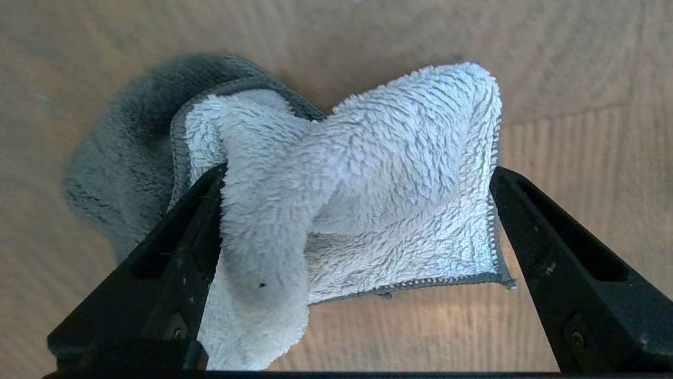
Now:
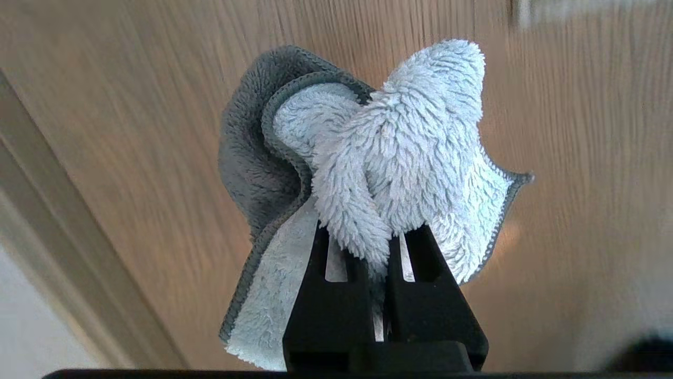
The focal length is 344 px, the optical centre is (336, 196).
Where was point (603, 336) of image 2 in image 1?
out of view
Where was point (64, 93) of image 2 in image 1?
out of view
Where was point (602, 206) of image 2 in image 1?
out of view
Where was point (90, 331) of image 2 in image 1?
out of view
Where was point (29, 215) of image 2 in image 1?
out of view
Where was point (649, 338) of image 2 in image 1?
out of view
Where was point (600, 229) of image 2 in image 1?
out of view
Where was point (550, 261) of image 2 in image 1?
out of view
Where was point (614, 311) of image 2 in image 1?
out of view
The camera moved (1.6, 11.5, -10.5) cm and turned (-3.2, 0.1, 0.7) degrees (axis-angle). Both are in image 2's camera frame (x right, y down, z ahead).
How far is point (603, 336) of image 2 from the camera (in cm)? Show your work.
Match in image 1: out of view, so can't triangulate
Estimated depth ≈ 43.0 cm
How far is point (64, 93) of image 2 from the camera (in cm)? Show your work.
Match in image 1: out of view, so can't triangulate
Estimated depth ≈ 27.5 cm
